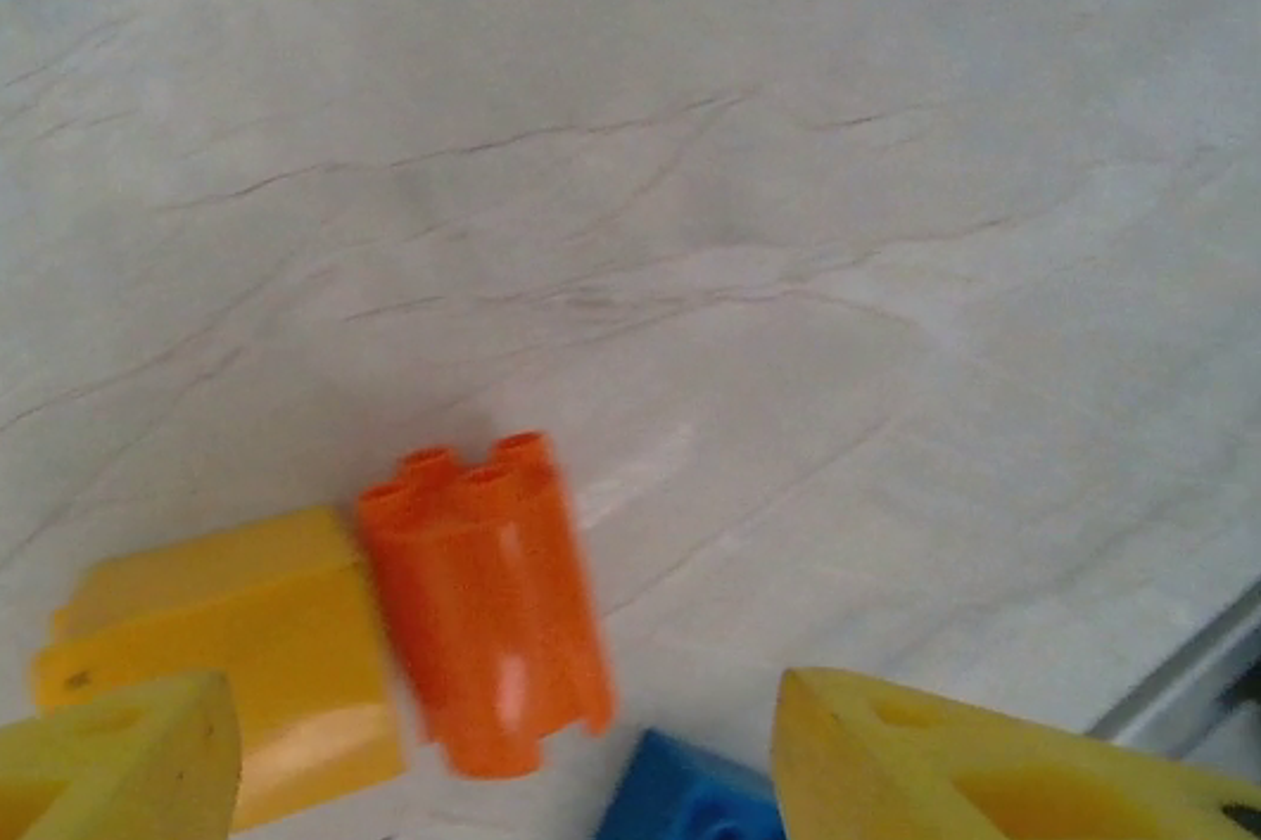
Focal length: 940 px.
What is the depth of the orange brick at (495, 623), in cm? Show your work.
Actual size ≈ 5.0 cm
Edges: (442, 448), (538, 764)
Apparent size = sqrt((538 - 442)^2 + (764 - 448)^2) = 330 px
Distance = focal length * actual size / apparent size = 940 * 5.0 / 330 = 14.2 cm
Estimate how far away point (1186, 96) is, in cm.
19.7
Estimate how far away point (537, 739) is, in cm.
14.0
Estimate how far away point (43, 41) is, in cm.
13.3
